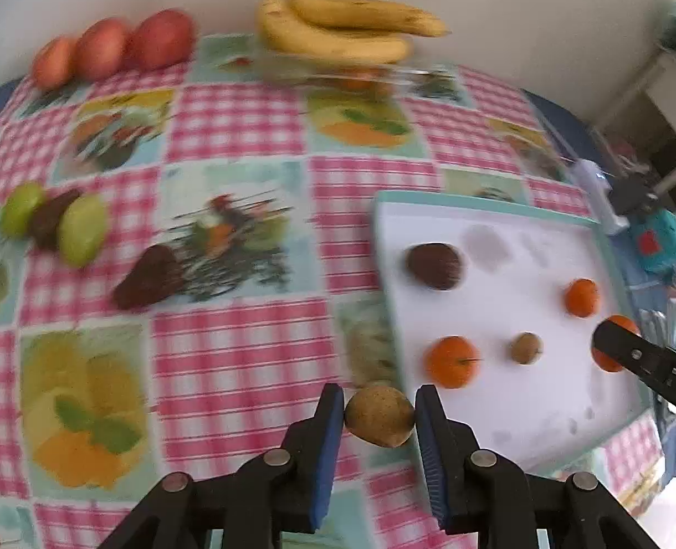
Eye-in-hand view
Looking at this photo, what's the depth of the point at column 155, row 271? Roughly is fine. ~188 millimeters
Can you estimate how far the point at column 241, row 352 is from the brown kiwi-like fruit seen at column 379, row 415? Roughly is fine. ~125 millimeters
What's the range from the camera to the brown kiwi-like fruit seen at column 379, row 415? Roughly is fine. ~108 millimeters
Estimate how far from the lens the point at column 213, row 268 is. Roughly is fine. ~226 millimeters
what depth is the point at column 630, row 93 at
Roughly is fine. ~424 millimeters
